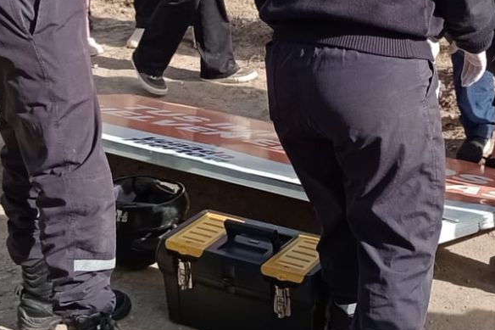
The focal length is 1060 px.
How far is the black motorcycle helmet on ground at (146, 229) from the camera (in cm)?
426.2
